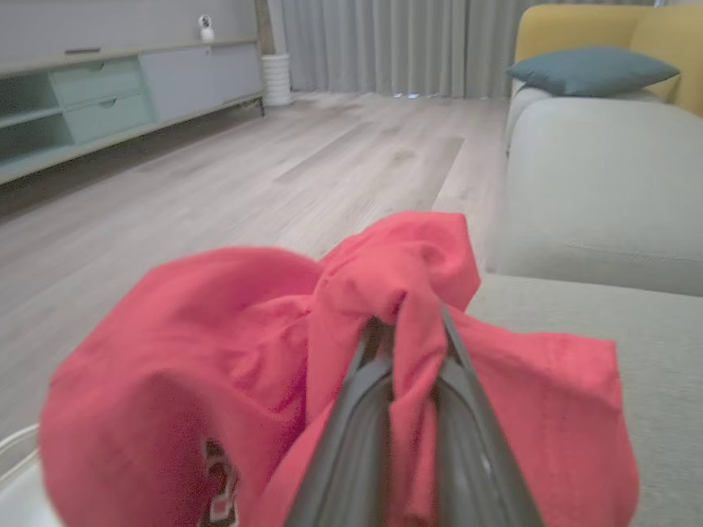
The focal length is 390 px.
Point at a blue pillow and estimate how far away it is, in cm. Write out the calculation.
Pixel: (596, 72)
Opposite edges: (508, 71), (679, 71)
Size in the image = 679 - 508 = 171 px
Physical size ~ 64.3 cm
Distance from the camera = focal length * physical size / size in the image = 390 * 64.3 / 171 = 146.6 cm
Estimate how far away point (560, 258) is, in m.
0.554
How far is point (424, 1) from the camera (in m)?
3.172
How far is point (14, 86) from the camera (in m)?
1.471
